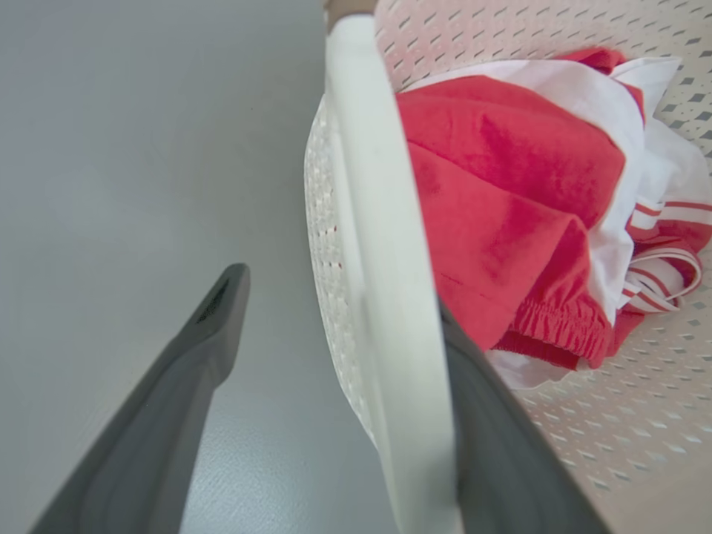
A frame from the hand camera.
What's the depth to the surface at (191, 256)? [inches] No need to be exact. The camera's distance to the surface at (191, 256) comes out to 8 in.
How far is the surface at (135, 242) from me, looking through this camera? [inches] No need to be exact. Seen from the camera, the surface at (135, 242) lies at a depth of 8 in.
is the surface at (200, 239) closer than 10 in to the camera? yes
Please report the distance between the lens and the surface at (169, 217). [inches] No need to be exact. The estimated depth of the surface at (169, 217) from the camera is 8 in.
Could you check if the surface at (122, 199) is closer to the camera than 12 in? yes
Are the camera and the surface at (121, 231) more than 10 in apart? no
